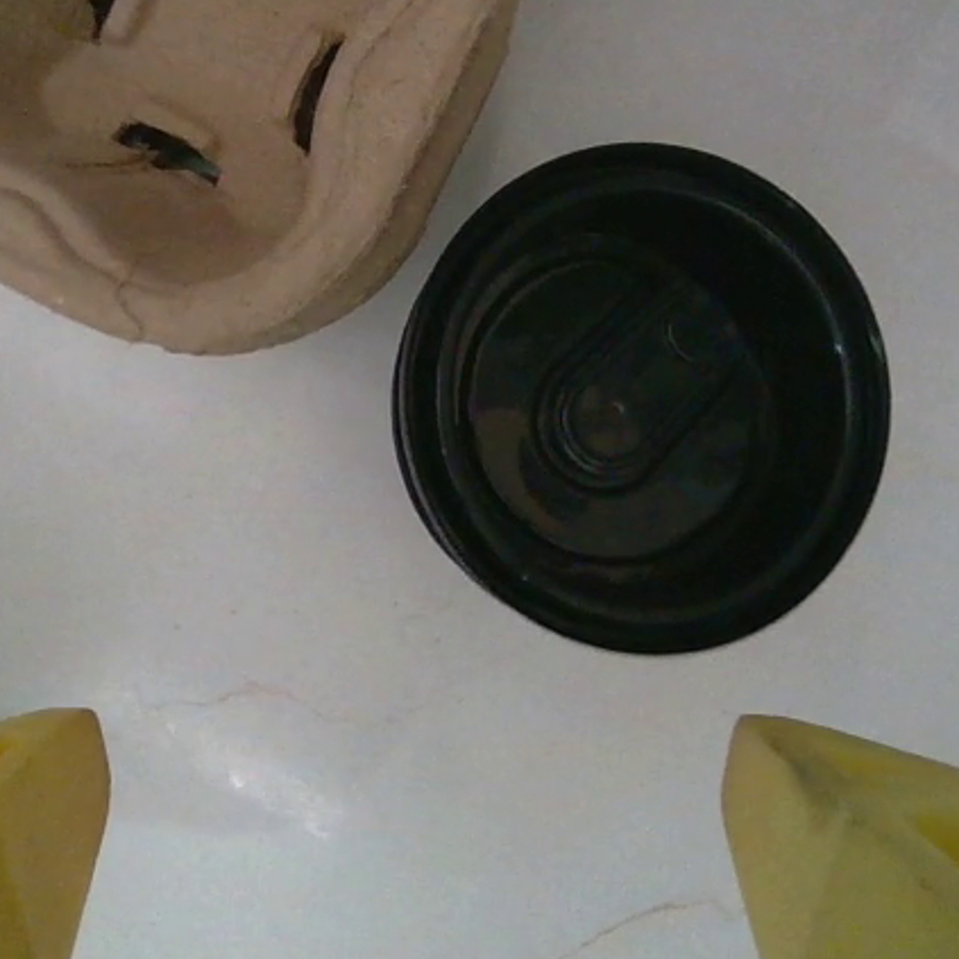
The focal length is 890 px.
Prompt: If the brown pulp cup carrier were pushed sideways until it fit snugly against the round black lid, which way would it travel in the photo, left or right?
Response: right

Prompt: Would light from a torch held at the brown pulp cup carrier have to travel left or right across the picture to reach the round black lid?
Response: right

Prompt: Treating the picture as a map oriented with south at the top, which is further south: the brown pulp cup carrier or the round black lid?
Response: the brown pulp cup carrier

